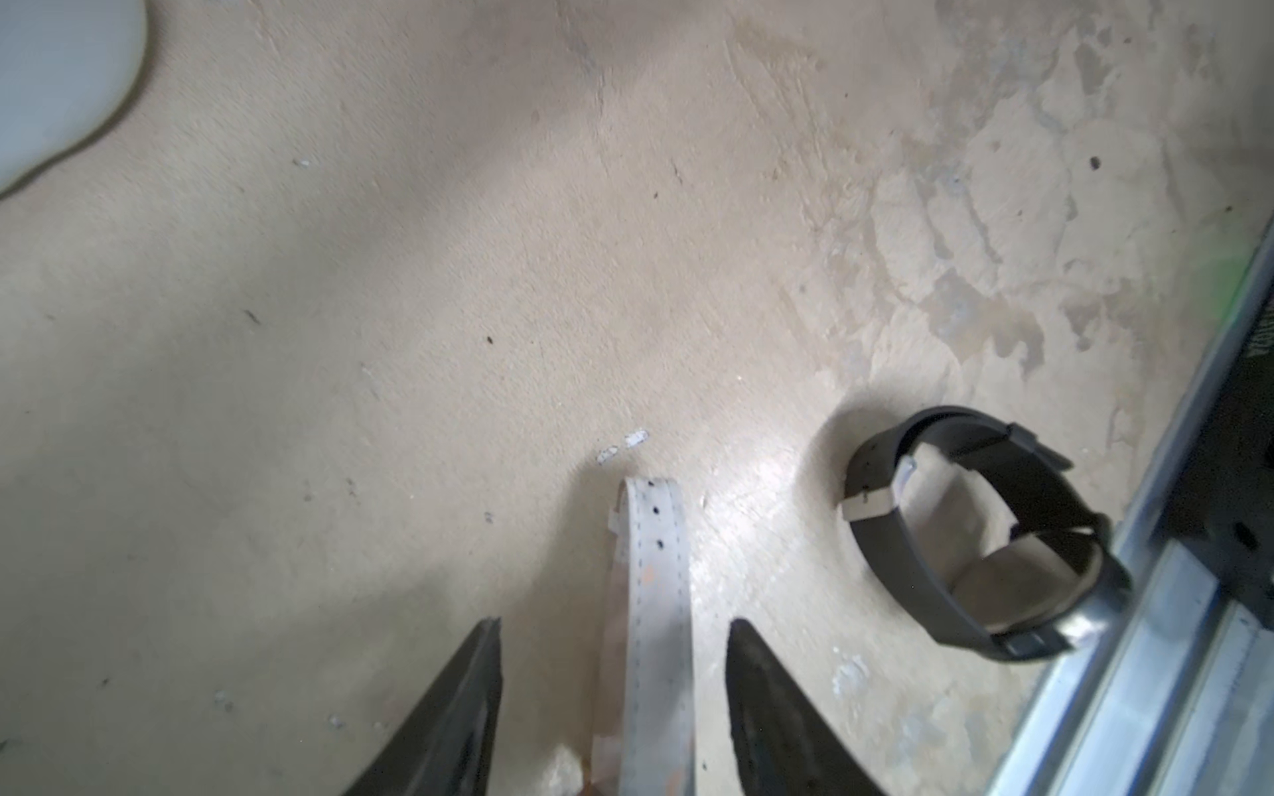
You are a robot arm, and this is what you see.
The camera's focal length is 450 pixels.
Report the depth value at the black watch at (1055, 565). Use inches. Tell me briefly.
Depth: 4.4 inches.

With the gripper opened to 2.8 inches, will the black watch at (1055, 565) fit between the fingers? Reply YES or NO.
YES

